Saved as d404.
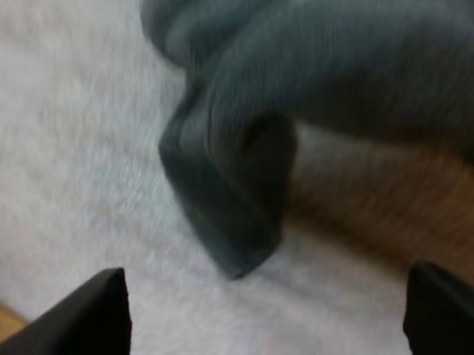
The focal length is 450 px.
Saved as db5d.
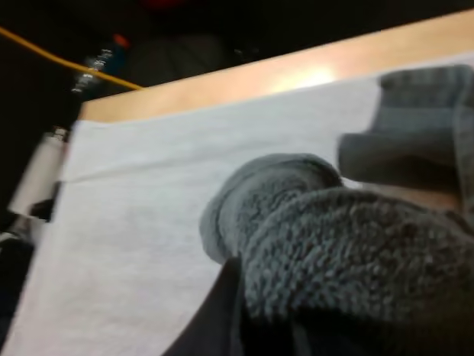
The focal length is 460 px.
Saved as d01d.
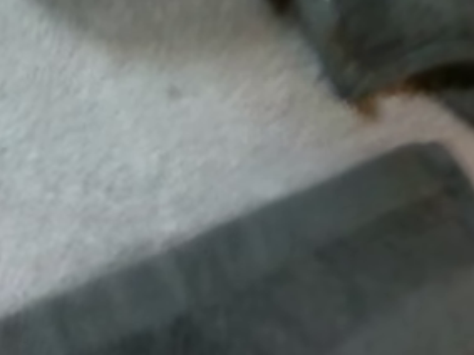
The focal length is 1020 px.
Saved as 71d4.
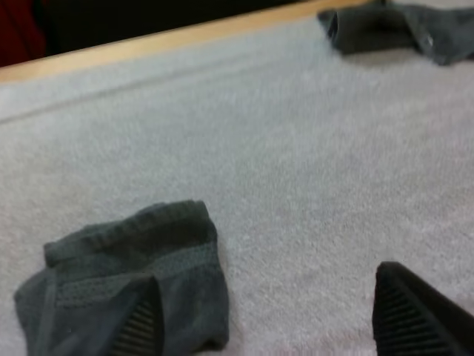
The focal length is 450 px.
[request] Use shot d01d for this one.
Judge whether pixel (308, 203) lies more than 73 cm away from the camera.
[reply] No
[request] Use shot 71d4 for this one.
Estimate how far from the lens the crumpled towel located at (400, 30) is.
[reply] 55.1 cm
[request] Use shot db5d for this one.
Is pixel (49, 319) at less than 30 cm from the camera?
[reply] No
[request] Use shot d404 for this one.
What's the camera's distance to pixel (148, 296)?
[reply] 28.5 cm
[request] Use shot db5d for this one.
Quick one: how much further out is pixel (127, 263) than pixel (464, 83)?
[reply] 19.7 cm
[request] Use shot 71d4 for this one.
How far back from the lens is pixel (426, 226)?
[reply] 37.4 cm
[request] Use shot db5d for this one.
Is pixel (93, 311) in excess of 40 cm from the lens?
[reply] Yes
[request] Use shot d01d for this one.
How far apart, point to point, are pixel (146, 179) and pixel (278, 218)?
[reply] 4.5 cm
